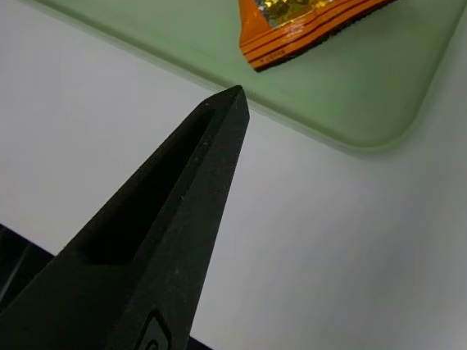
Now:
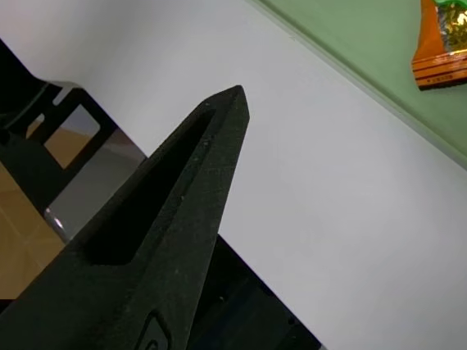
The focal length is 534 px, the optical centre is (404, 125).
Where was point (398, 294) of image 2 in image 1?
[283, 283]
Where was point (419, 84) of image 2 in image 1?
[254, 66]
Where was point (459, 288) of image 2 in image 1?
[340, 260]
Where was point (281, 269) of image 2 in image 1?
hidden
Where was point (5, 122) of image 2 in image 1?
out of view
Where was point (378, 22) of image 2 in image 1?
[199, 9]
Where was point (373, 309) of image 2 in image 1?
[261, 304]
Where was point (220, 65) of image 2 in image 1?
[39, 93]
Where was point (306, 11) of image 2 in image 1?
[118, 14]
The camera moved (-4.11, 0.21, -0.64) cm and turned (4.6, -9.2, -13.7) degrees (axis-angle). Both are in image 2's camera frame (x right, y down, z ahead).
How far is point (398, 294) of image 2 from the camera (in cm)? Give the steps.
Match in image 1: (283, 283)
Lens distortion: small
Corrected for the turn = (283, 283) rotated by (-4.6, 9.2, 13.7) degrees = (329, 302)
Shift in x = 329 - 398 = -69 px
Pixels from centre = 329 - 404 = -75 px
Depth = (focal length * move right - pixels from centre * move ahead) / shift = (534 * (-4.11) - (-75) * (-0.64)) / (-69) = (-2194.74 - 48) / (-69) = -2242.74 / (-69) = 32.5 cm
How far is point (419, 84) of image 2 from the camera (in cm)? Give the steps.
Match in image 1: (254, 66)
Lens distortion: small
Corrected for the turn = (254, 66) rotated by (-4.6, 9.2, 13.7) degrees = (356, 87)
Shift in x = 356 - 419 = -63 px
Pixels from centre = 356 - 404 = -48 px
Depth = (focal length * move right - pixels from centre * move ahead) / shift = (534 * (-4.11) - (-48) * (-0.64)) / (-63) = (-2194.74 - 30.72) / (-63) = -2225.46 / (-63) = 35.3 cm
